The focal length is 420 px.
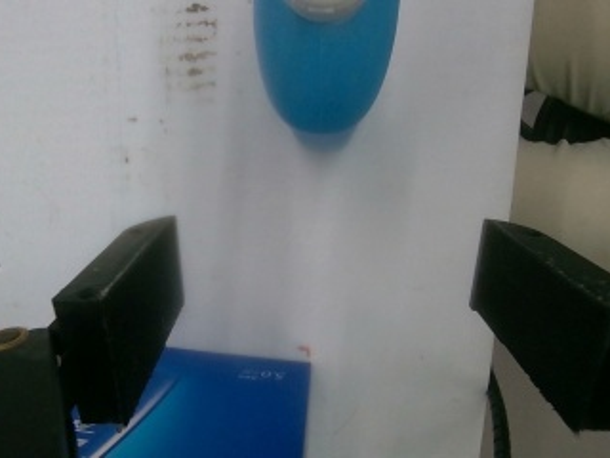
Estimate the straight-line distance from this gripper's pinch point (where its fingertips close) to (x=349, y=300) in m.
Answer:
0.218

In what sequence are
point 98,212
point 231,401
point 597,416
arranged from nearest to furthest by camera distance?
point 597,416, point 231,401, point 98,212

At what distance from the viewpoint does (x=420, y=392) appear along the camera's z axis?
332mm

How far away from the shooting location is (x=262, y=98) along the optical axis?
1.008ft

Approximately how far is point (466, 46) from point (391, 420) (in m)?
0.290

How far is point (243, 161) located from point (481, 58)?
0.186 meters

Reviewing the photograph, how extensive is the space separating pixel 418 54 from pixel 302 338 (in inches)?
9.06

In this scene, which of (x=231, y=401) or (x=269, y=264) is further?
(x=269, y=264)

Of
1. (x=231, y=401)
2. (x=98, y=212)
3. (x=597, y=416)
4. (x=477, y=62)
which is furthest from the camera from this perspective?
(x=98, y=212)

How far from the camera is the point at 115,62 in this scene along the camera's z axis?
30.9 cm

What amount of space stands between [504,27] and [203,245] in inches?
10.62

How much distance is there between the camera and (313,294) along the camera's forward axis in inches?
12.81

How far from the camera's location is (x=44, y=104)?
31.6 cm

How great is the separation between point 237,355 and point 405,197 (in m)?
0.181

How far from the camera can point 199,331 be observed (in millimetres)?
334

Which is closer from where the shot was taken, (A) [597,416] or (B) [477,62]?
(A) [597,416]

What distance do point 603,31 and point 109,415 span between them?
1.732ft

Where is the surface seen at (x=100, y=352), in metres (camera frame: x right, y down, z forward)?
(-0.036, 0.021, 0.070)

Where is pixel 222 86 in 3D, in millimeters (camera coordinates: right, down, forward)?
(-63, -107, 308)

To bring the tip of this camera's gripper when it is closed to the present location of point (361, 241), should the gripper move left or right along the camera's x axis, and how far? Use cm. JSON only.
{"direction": "right", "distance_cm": 3.8}

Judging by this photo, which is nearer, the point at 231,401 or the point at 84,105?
the point at 231,401

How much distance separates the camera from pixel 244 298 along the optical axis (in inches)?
12.94

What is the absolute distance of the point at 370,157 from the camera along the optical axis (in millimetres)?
310

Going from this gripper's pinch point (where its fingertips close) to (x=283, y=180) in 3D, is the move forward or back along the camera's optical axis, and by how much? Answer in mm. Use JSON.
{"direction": "forward", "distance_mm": 201}

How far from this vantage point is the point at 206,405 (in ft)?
0.882

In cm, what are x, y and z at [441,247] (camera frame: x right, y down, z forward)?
(10.2, 1.4, 31.6)

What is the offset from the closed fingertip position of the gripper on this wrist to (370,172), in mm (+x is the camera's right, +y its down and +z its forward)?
(44, -49, 197)
